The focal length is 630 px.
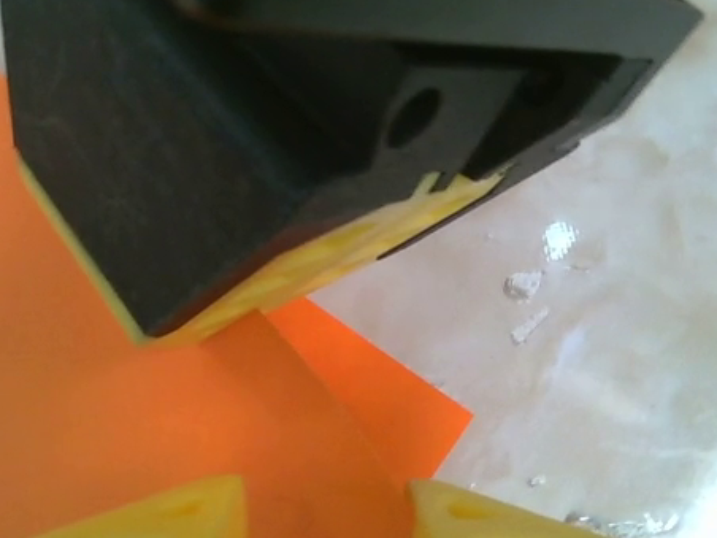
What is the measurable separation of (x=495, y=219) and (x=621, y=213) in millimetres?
30

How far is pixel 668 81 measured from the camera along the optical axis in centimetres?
16.5

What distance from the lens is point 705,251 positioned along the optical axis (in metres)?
0.15

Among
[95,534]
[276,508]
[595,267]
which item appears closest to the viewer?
[95,534]

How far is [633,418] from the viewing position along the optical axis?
0.451 feet

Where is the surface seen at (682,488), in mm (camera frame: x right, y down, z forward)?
(68, 46, 133)

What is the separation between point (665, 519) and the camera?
131 millimetres

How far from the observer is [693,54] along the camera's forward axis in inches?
6.60

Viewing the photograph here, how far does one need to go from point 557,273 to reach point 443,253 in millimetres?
27

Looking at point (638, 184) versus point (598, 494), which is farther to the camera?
point (638, 184)

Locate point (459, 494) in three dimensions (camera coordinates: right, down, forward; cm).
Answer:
(1.4, 3.1, 8.5)

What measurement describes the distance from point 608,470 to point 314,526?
6.3 cm

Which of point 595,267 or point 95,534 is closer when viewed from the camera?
point 95,534

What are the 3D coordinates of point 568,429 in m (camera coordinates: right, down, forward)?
(0.045, 0.035, 0.137)

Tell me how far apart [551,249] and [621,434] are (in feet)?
0.14

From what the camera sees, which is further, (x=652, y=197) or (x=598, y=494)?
(x=652, y=197)

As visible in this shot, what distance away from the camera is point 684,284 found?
14.8 cm

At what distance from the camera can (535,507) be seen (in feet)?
0.43

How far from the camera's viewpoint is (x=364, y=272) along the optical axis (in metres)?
0.15

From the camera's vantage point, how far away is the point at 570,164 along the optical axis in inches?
6.21

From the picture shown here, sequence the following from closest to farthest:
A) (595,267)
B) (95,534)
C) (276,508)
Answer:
(95,534), (276,508), (595,267)

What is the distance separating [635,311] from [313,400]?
76mm
